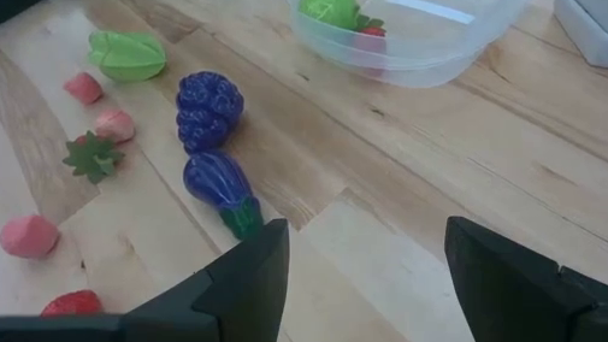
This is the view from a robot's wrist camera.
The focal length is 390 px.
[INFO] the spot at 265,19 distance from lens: 0.39 m
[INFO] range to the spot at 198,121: 0.28 m
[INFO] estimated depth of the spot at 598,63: 0.25 m
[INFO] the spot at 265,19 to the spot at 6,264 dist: 0.30 m
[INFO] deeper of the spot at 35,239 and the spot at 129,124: The spot at 129,124
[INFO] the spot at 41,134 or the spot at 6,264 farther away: The spot at 41,134
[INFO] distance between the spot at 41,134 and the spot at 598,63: 0.47 m
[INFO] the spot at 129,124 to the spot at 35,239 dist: 0.11 m
